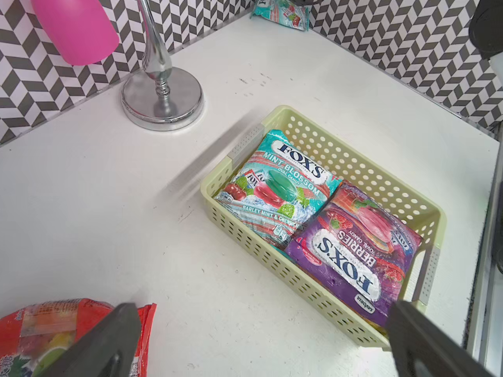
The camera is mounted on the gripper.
Want the red candy bag at pixel (15, 346) farther from the image centre? Push it from which side, right or left?
Answer: right
Which vertical line of a 3x3 composition grid lies farther from the red candy bag at pixel (15, 346): left or right?
Answer: right
